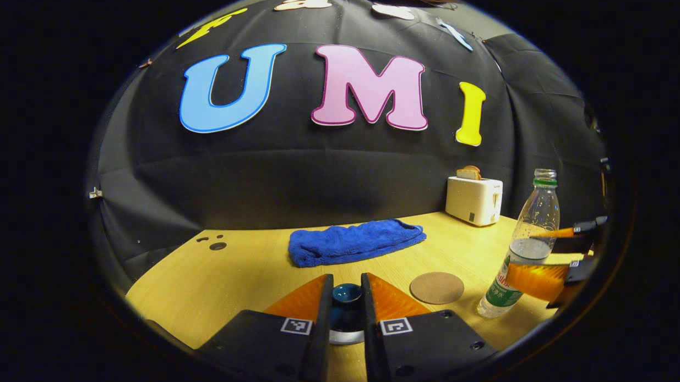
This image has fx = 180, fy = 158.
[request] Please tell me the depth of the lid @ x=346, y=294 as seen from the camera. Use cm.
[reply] 11
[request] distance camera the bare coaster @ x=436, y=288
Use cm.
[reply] 22
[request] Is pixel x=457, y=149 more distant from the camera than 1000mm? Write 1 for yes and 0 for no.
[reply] 0
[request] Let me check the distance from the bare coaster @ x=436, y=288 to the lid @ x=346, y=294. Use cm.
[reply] 22
